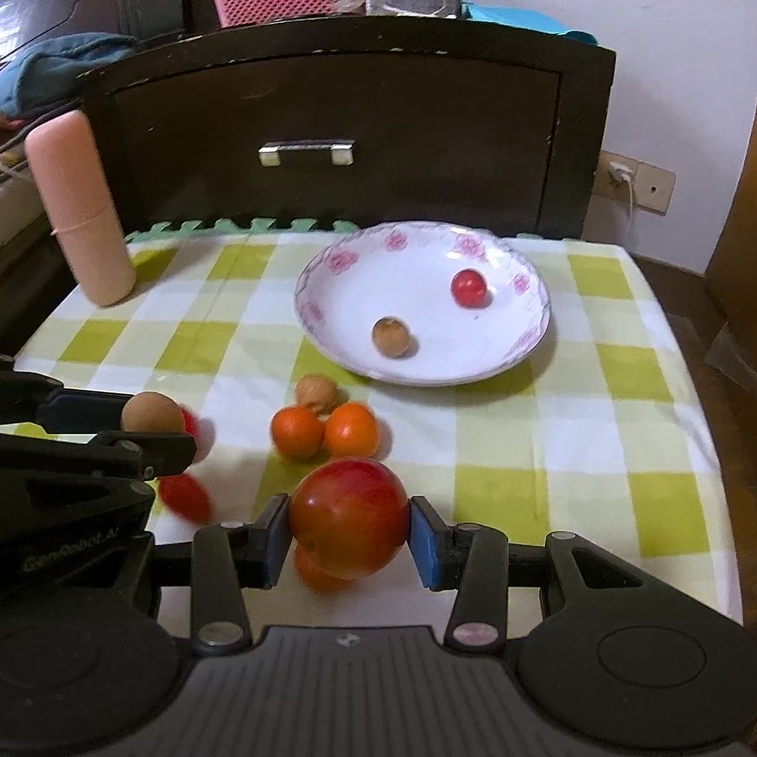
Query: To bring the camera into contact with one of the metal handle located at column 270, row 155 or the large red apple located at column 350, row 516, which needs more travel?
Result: The metal handle
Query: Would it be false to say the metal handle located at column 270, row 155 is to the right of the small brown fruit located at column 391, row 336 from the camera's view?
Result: Yes
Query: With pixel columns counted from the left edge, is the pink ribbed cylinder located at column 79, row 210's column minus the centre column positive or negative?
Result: Negative
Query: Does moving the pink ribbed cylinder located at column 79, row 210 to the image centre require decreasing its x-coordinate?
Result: No
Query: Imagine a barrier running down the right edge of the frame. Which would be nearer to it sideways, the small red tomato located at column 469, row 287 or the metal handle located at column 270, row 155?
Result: The small red tomato
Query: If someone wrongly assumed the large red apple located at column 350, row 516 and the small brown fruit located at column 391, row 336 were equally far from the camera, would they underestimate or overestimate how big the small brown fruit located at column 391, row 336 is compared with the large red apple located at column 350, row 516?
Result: Underestimate
